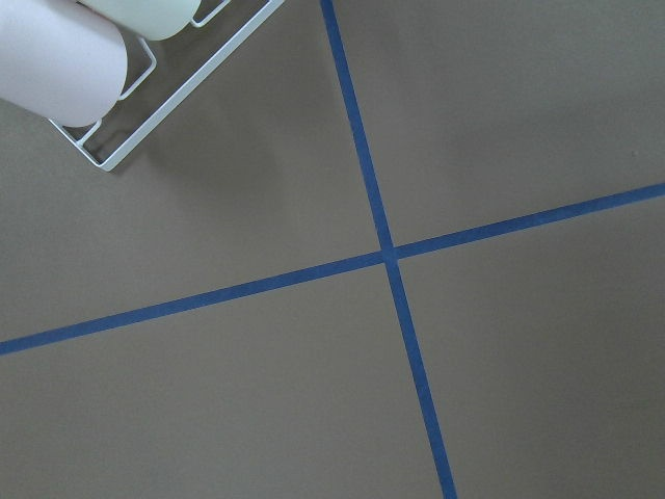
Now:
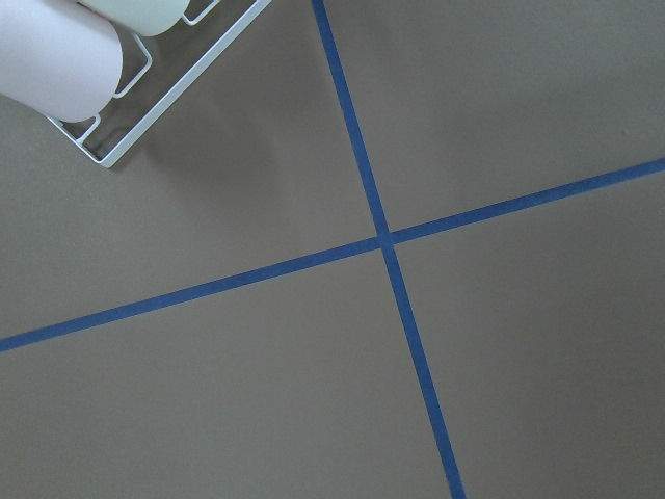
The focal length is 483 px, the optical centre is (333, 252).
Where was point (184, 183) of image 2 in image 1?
[186, 189]
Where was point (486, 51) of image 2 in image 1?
[498, 65]
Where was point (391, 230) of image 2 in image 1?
[395, 244]
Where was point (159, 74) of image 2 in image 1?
[164, 76]
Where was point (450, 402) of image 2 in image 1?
[449, 420]
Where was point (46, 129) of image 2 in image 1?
[45, 129]
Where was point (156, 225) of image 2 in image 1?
[156, 231]
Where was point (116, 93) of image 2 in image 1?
[120, 95]
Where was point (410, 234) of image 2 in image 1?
[415, 249]
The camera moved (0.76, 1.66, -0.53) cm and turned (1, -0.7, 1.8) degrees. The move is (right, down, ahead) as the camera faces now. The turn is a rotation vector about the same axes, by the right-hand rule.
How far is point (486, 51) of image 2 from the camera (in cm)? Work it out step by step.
In image 1: (498, 65)
Lens distortion: small
With the camera's turn undone = (498, 65) rotated by (-1, 0.7, -1.8) degrees = (498, 69)
Shift in y = 69 - 51 = 18 px
Pixels from centre = 69 - 252 = -183 px
Depth = (focal length * move down - pixels from centre * move ahead) / shift = (483 * 1.66 - (-183) * (-0.53)) / 18 = (801.78 - 96.99) / 18 = 704.79 / 18 = 39.2 cm
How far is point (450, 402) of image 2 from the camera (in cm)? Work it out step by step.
In image 1: (449, 420)
Lens distortion: small
With the camera's turn undone = (449, 420) rotated by (-1, 0.7, -1.8) degrees = (461, 426)
Shift in y = 426 - 402 = 24 px
Pixels from centre = 426 - 252 = 174 px
Depth = (focal length * move down - pixels from centre * move ahead) / shift = (483 * 1.66 - 174 * (-0.53)) / 24 = (801.78 - (-92.22)) / 24 = 894 / 24 = 37.2 cm
